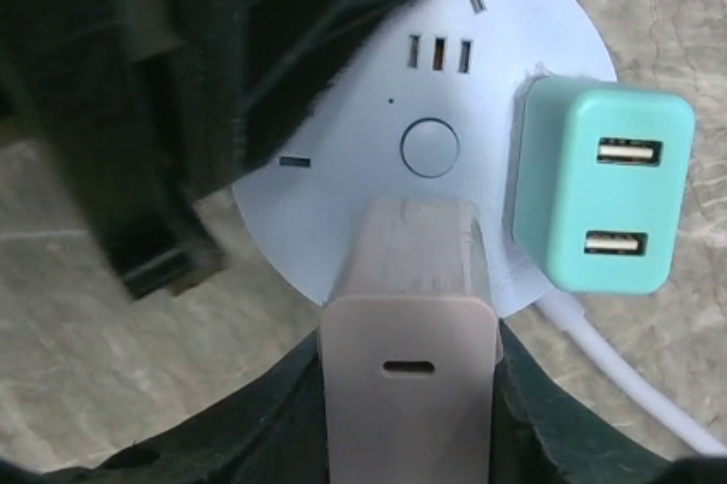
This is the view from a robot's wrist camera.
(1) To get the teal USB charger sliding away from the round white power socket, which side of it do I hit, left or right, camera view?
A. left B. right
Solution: A.
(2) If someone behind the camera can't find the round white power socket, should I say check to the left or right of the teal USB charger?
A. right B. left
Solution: B.
